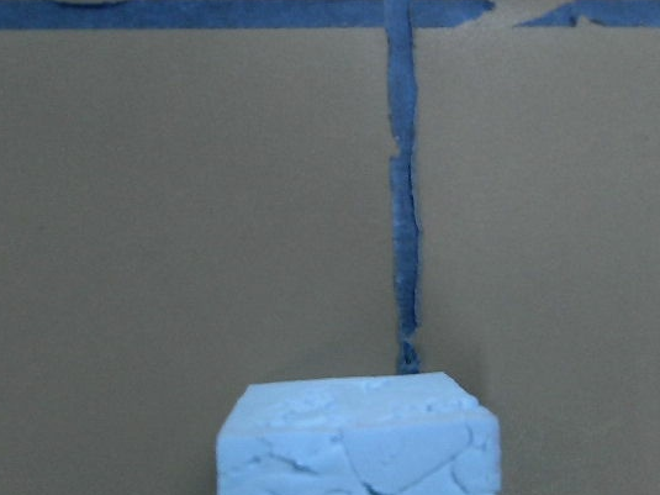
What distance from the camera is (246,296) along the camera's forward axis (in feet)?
0.597

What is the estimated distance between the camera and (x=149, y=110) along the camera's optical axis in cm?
18.3

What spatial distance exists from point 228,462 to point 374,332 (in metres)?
0.075

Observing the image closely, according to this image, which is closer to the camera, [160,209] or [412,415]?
[412,415]

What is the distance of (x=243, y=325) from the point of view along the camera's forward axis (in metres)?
0.182

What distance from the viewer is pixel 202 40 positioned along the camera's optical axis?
0.604 ft

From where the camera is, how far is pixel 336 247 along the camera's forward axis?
18.3cm

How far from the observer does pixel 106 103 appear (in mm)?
182

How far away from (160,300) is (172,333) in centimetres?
1.1

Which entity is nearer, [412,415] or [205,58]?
[412,415]

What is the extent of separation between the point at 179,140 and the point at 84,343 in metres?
0.070

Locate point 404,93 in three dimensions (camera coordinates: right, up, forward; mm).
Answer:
(24, 51, 186)

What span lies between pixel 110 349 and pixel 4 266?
0.137ft

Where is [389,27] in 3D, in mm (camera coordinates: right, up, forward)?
(19, 72, 186)

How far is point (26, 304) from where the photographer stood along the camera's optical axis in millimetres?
180

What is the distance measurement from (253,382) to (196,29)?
114 mm

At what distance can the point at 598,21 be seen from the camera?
0.189 m

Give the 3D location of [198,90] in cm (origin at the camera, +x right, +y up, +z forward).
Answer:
(-4.2, 5.0, 18.3)

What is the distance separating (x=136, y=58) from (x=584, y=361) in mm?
175

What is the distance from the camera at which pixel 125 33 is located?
0.183 m
